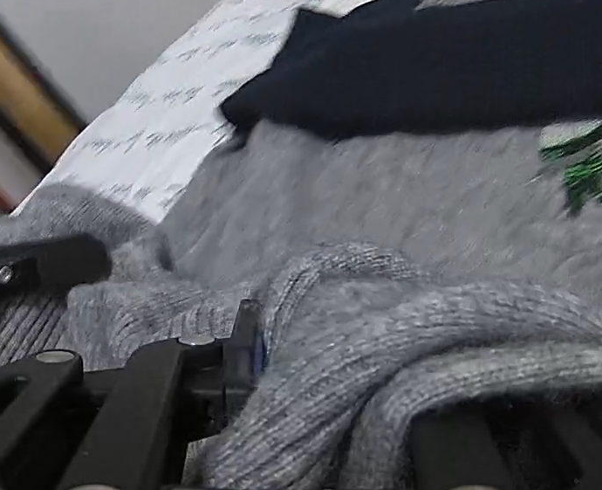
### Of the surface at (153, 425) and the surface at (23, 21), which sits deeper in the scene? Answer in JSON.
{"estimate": "surface at (23, 21)"}

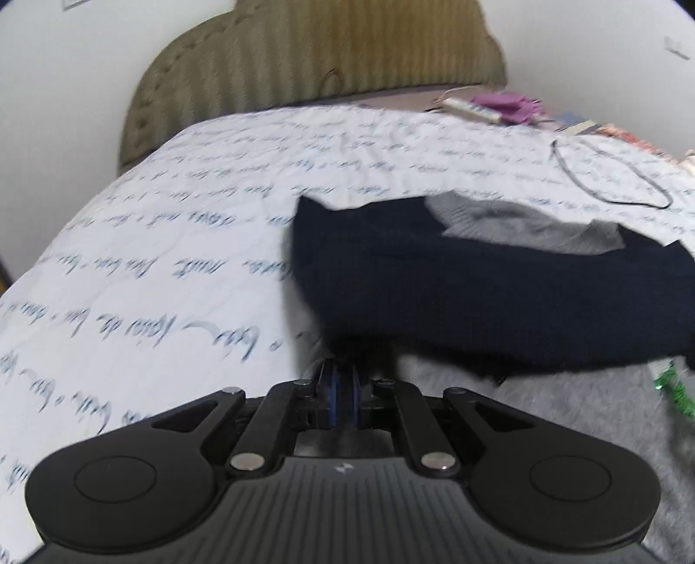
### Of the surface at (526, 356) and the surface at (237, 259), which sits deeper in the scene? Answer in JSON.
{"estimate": "surface at (237, 259)"}

